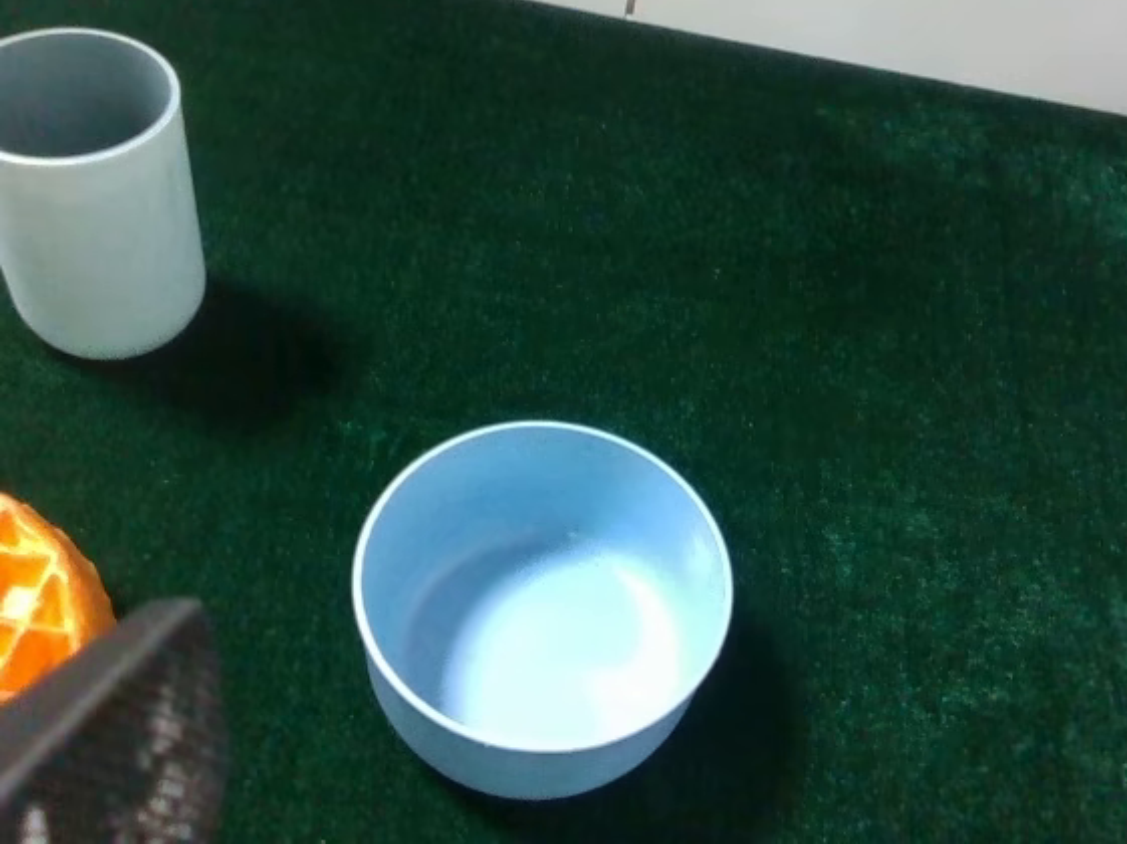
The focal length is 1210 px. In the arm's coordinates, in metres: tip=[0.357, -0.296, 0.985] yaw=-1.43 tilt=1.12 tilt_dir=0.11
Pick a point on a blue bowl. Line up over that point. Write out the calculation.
Blue bowl: at (545, 603)
Going straight down, the gripper lands: below the picture
Error right in the picture ~ -0.018 m
Error up in the picture ~ 0.162 m
Picture right, in the arm's axes = (cos(yaw), sin(yaw)) = (cos(-1.43), sin(-1.43)) = (0.140, -0.990)
Picture up, in the arm's axes = (-sin(yaw), cos(yaw)) = (0.990, 0.140)
Move = error right * picture right + error up * picture up = -0.018 * (0.140, -0.990) + 0.162 * (0.990, 0.140) = (0.158, 0.041) m
Target = tip + move = (0.357, -0.296) + (0.158, 0.041) = (0.515, -0.255) m
Distance to move = sqrt(0.158**2 + 0.041**2) = 0.163 m
Lined up already (within 0.02 m)? 0.163 >= 0.02, so no
